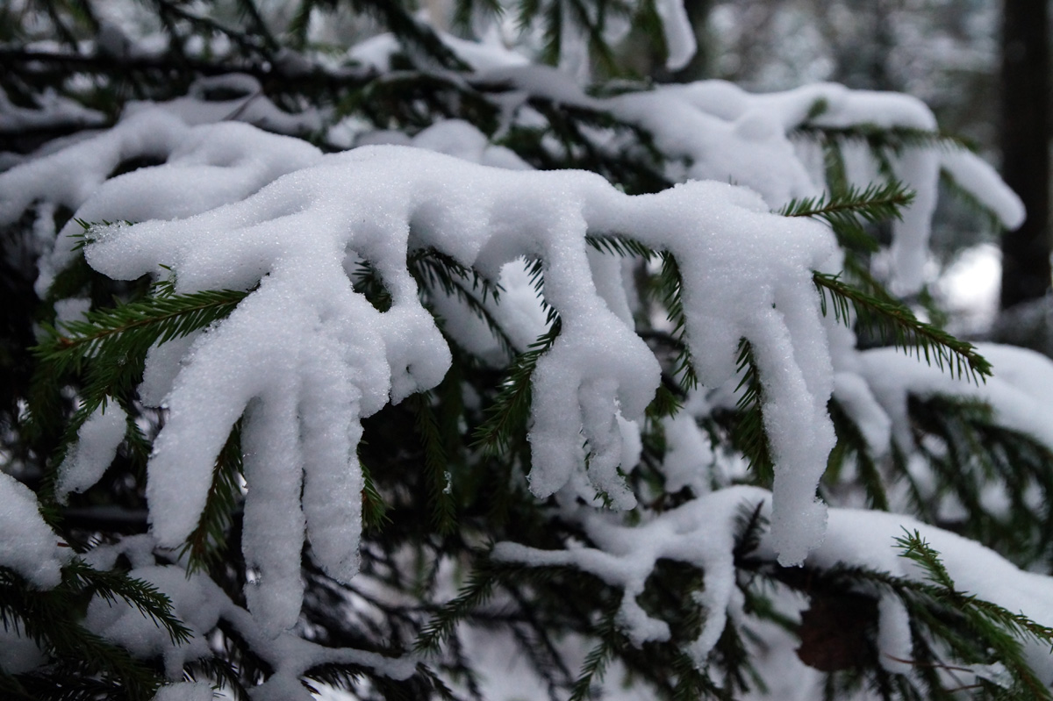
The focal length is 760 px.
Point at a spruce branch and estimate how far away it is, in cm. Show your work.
Pixel: (133, 327)
Opposite edges: (35, 353), (247, 294)
Apparent size = sqrt((247 - 35)^2 + (353 - 294)^2) = 220 px
Actual size ≈ 13.0 cm
Distance from the camera = focal length * actual size / apparent size = 760 * 13.0 / 220 = 44.9 cm
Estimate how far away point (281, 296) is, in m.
0.462
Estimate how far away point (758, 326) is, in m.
0.522
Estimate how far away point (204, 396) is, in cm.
42.3
